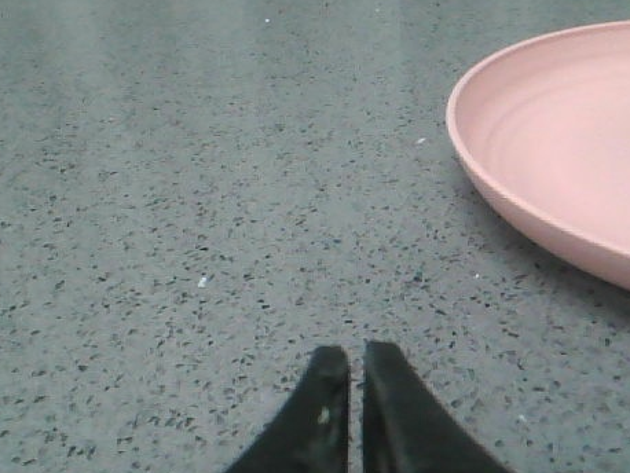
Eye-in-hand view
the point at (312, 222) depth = 9.6 inches.
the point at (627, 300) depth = 7.7 inches.
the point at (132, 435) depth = 6.7 inches.
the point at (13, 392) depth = 7.3 inches.
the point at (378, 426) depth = 3.5 inches.
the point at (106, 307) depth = 8.4 inches.
